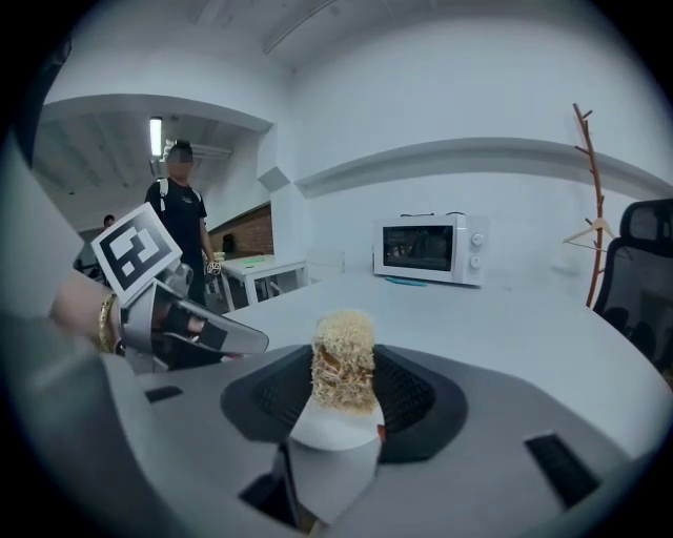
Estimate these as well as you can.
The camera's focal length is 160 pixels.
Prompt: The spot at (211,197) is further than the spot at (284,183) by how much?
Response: About 1.91 m.

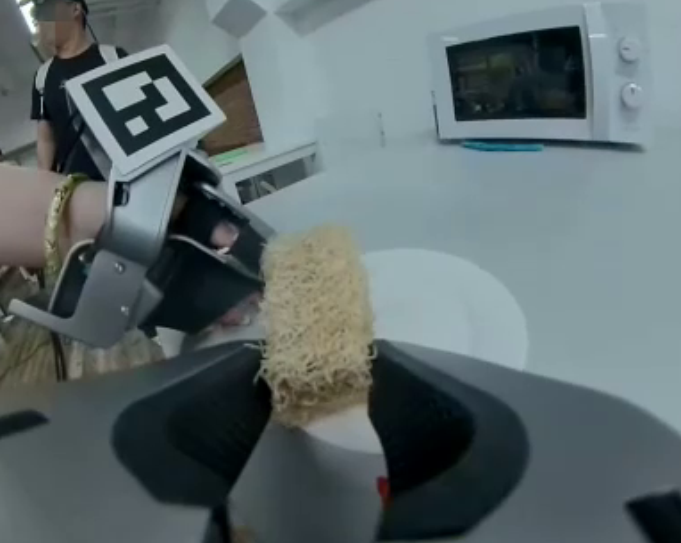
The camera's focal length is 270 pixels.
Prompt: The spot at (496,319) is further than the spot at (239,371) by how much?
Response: About 0.05 m.

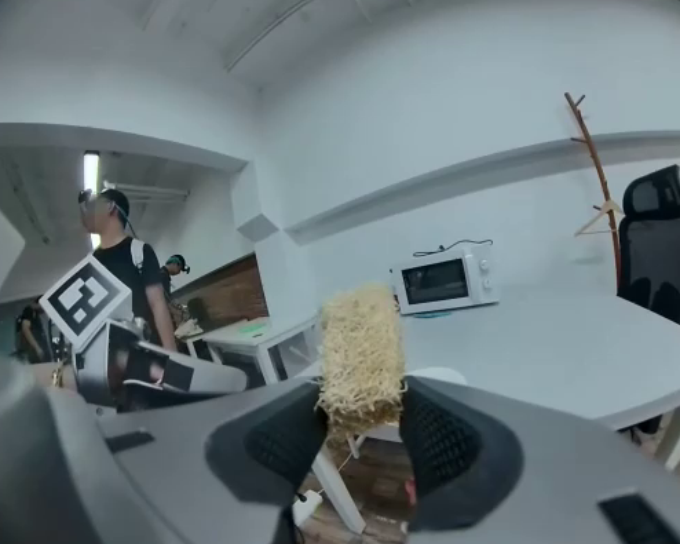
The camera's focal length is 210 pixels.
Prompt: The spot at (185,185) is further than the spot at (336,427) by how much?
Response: About 2.84 m.

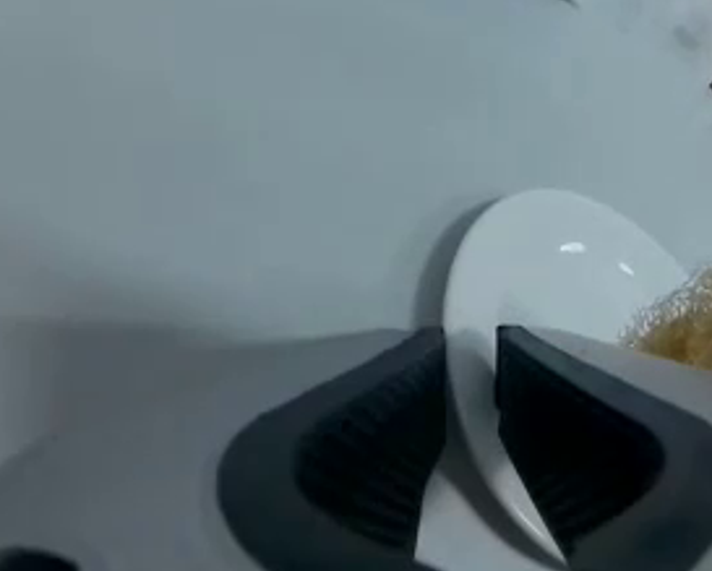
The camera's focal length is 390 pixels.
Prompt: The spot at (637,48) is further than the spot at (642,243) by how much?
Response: About 0.26 m.

